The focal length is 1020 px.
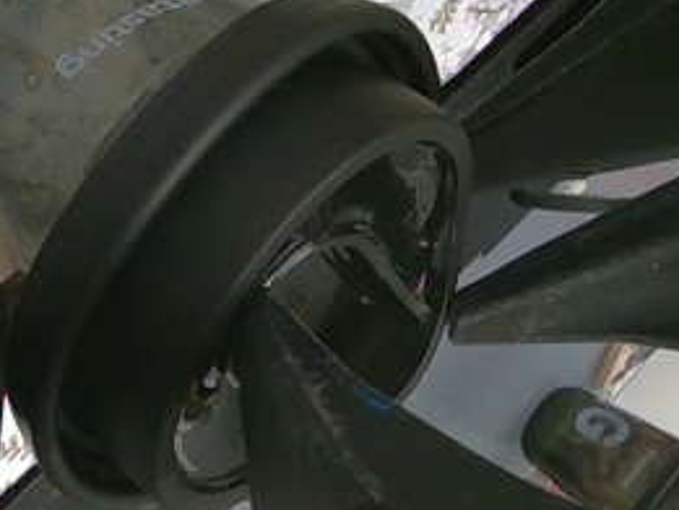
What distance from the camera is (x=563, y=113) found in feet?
0.60

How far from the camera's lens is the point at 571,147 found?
0.19m

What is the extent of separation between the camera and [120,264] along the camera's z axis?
0.12 m

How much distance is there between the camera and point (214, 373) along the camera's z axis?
0.440ft

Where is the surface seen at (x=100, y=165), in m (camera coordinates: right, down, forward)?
(-0.029, -0.011, 0.122)

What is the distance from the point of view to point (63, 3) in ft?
0.46

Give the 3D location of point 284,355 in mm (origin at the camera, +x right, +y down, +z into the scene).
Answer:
(-6, 11, 115)

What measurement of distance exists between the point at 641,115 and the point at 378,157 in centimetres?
6.9

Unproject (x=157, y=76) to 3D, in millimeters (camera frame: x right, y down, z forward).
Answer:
(-23, -23, 129)

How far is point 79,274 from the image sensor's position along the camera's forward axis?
0.12m

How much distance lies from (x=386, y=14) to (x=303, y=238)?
0.110ft

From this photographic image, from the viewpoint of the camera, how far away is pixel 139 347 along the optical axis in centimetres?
12.6

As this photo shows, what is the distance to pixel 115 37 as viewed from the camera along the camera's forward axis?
0.14 metres

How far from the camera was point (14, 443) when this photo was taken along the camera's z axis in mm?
296

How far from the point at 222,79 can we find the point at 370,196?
0.122ft

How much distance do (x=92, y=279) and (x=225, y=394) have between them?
0.03 meters

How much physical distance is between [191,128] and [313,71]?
0.02 meters
